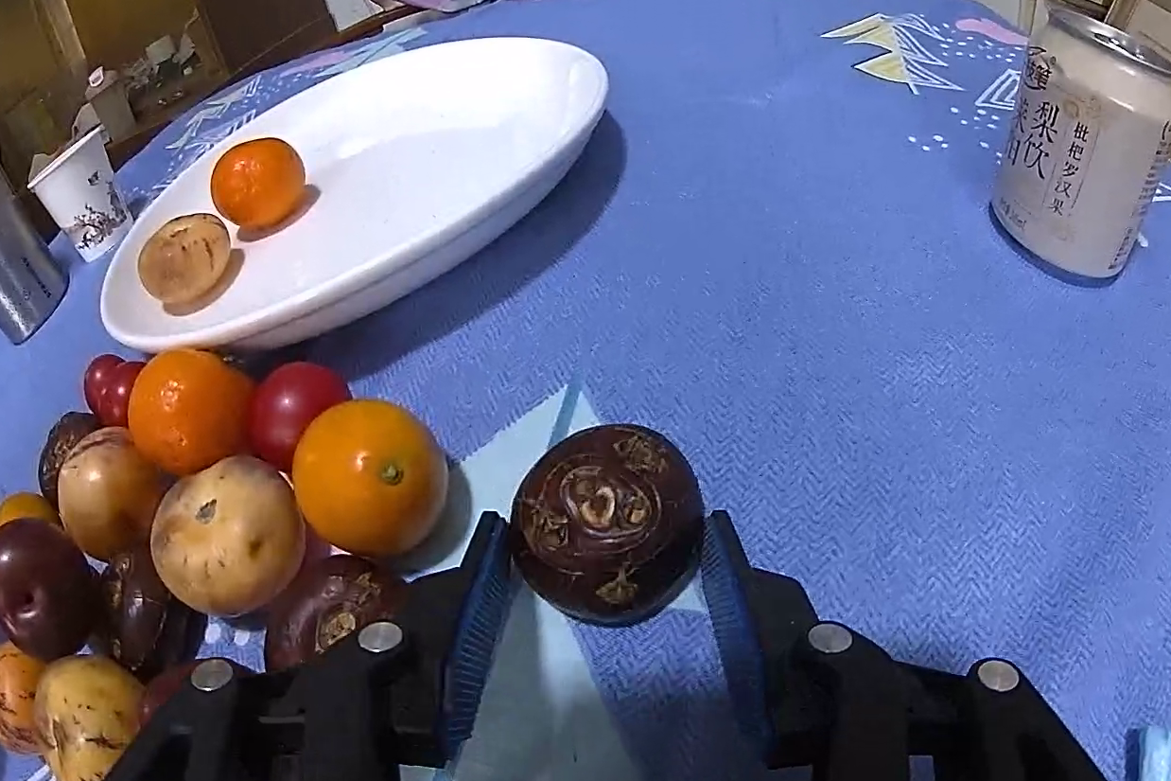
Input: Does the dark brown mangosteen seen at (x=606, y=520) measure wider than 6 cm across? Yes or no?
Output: no
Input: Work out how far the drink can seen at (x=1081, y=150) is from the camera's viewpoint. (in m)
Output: I'd estimate 0.132 m.
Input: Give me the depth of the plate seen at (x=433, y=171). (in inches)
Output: Around 9.8 in.
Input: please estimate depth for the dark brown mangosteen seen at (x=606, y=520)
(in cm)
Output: It's roughly 11.0 cm from the lens.
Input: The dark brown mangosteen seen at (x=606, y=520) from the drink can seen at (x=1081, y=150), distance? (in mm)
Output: ~186 mm
